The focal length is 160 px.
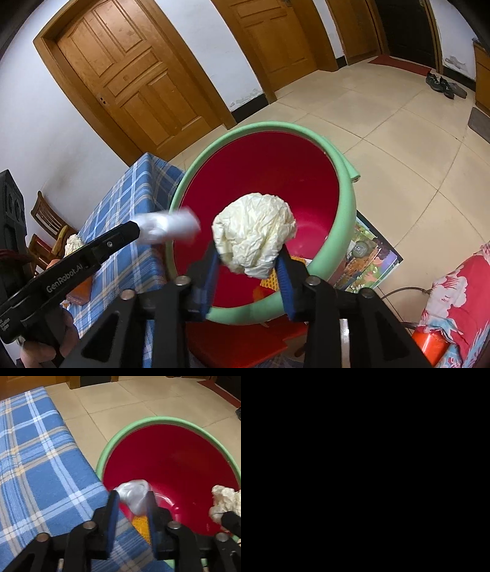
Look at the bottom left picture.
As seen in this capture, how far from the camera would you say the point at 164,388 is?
60.55 inches

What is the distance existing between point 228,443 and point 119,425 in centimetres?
94.7

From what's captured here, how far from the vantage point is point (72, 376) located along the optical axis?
1.216m

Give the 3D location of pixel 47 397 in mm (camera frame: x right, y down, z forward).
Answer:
(-141, -138, 248)

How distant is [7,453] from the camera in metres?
0.173

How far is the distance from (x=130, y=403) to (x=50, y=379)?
35.42 inches

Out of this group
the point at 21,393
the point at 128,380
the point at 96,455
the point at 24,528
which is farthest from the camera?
the point at 128,380

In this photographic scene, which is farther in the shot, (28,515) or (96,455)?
(96,455)

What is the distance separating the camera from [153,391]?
146.2cm

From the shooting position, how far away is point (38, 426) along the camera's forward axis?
8.02 inches

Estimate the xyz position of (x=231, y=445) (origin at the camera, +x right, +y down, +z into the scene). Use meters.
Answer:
(0.946, -0.215, 1.089)

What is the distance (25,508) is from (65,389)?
1523 millimetres

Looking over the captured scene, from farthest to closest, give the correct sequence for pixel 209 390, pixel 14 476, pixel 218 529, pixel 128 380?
pixel 209 390
pixel 128 380
pixel 218 529
pixel 14 476

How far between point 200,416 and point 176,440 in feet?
4.250

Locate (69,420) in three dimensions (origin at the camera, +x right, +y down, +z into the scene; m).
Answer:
(-0.383, -0.384, 1.068)

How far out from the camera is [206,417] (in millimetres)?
1307

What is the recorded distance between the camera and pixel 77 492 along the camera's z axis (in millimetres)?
158

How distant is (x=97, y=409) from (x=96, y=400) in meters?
0.139

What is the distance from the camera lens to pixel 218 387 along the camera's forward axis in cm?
196.3

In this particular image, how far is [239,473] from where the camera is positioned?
0.211 metres

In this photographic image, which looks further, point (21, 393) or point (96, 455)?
point (96, 455)

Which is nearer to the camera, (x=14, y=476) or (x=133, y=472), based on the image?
(x=14, y=476)

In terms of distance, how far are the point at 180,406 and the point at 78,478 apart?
1.485 meters
